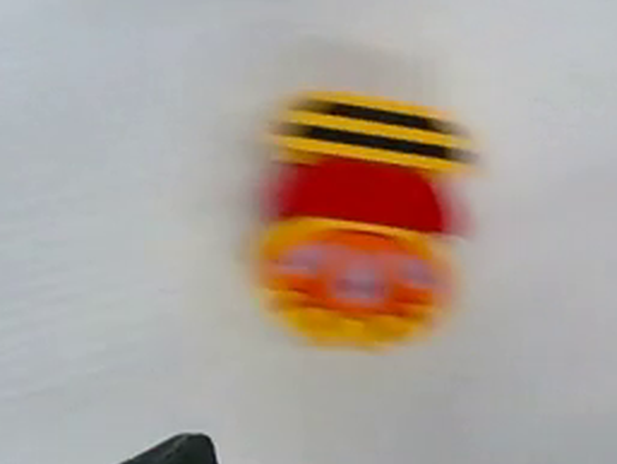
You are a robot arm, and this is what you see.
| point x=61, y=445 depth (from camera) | 322 mm |
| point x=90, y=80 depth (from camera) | 312 mm |
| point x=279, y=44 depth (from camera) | 321 mm |
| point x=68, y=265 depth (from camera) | 316 mm |
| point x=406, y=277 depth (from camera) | 305 mm |
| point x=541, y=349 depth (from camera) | 350 mm |
